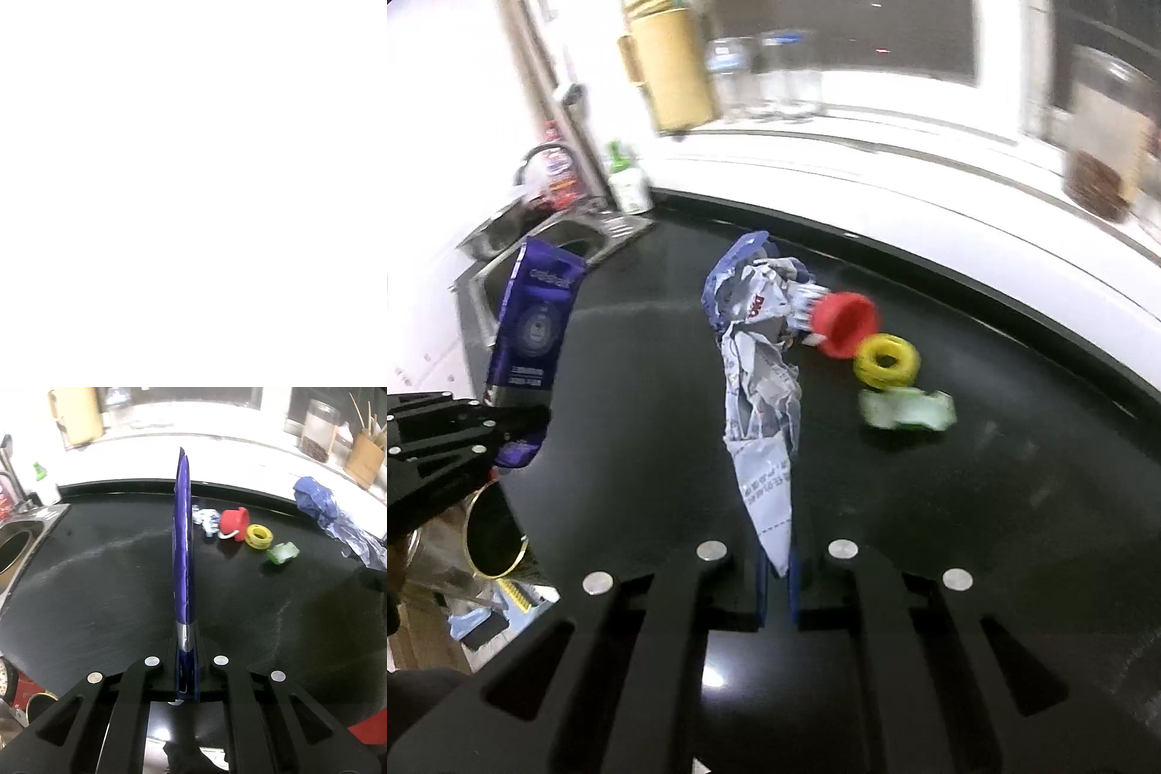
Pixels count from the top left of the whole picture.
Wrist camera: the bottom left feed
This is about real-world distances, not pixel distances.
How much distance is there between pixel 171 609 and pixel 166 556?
105 mm

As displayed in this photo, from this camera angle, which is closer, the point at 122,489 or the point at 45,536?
the point at 45,536

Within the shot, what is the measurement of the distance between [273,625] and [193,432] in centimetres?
42.4

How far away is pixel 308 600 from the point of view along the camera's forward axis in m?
0.292

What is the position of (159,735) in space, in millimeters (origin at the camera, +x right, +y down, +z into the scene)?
(-42, 207, 174)

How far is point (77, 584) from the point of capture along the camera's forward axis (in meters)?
0.292

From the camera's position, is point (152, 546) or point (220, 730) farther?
point (152, 546)

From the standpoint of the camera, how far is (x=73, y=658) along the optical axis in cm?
22.1

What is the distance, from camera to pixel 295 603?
28.8 cm

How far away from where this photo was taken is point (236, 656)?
24.0 centimetres

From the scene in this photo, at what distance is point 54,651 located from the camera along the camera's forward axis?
0.726 feet

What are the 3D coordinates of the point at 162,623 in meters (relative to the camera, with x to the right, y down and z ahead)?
(-0.046, 0.064, 0.264)

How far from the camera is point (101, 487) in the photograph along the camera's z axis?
442 millimetres

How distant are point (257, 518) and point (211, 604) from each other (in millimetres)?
257

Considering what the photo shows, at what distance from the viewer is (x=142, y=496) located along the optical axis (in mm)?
445

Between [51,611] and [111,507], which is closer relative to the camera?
[51,611]

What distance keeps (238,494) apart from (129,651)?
0.421 meters
